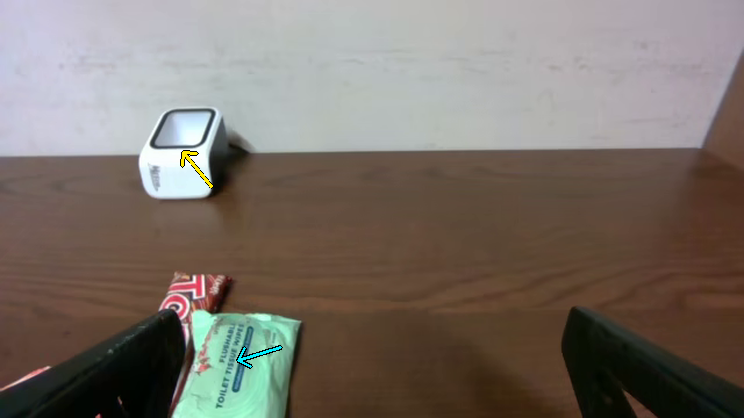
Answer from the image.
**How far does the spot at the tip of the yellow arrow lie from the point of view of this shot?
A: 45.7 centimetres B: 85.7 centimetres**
A

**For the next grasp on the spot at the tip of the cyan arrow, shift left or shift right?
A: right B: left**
B

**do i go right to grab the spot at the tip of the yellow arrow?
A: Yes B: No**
B

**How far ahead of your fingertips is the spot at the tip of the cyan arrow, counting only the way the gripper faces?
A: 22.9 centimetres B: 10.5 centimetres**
B

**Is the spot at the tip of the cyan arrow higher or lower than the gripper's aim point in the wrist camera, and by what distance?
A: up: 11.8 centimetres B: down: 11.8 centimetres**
B

